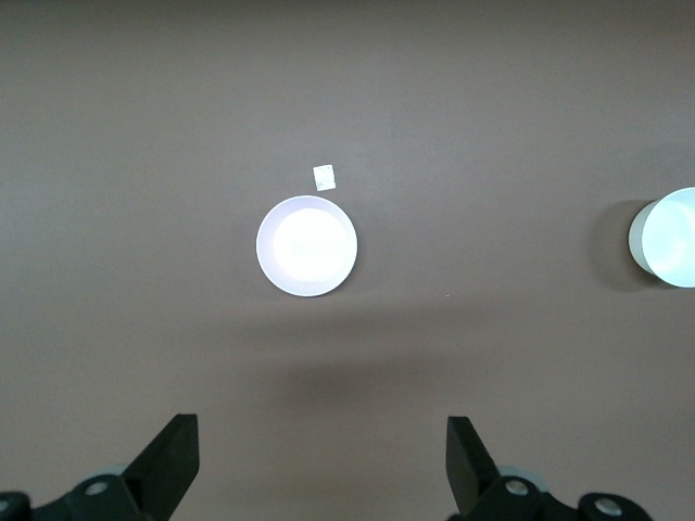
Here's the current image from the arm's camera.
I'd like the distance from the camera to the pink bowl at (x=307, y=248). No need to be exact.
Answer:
543mm
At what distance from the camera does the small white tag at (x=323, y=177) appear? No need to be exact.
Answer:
536mm
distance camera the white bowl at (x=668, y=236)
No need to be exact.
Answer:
527mm
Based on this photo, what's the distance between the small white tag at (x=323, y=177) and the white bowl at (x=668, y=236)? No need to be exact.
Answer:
443mm
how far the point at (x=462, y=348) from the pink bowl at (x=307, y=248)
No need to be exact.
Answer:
241mm
